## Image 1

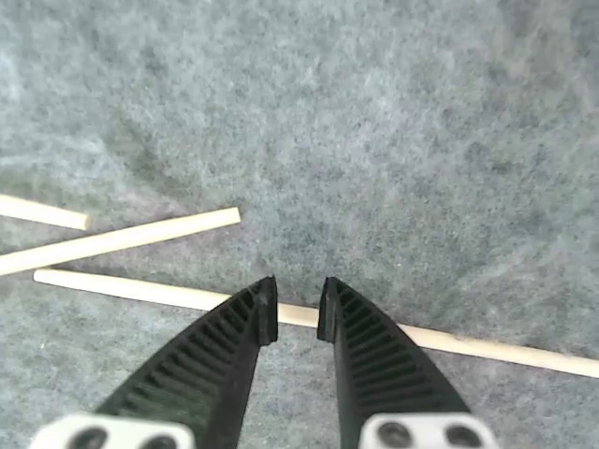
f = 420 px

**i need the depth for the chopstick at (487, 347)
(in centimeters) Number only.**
14

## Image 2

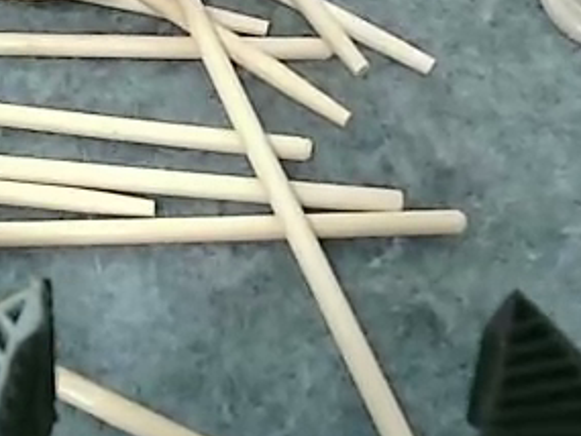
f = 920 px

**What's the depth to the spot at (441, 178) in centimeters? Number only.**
22

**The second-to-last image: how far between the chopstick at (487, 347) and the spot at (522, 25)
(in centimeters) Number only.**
10

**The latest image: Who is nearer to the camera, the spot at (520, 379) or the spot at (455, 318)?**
spot at (520, 379)

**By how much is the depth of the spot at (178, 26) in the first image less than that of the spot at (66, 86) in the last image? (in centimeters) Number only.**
10

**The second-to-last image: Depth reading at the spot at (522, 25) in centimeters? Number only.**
12

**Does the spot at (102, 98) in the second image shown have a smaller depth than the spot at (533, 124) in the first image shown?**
No.

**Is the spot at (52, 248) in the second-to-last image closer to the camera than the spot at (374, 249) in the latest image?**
Yes.

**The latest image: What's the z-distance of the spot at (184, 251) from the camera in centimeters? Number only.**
20

